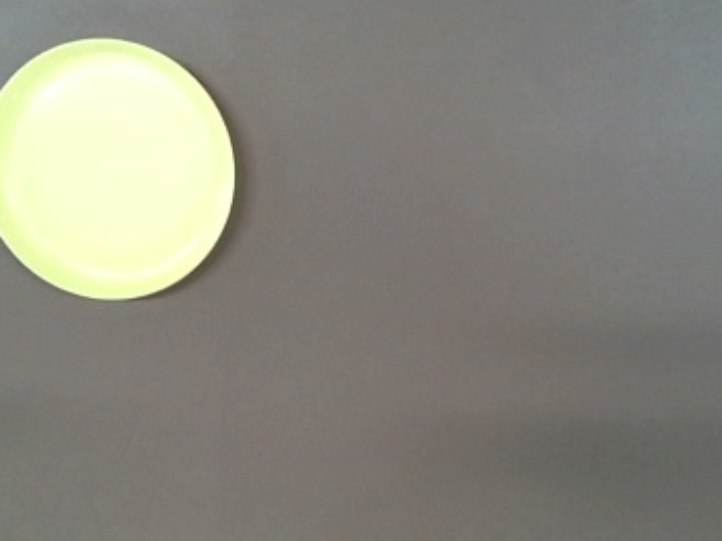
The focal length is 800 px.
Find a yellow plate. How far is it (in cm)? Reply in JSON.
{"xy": [105, 149], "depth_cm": 57.9}
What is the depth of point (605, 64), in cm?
55.8
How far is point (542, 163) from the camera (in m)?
0.573
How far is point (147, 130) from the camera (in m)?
0.575
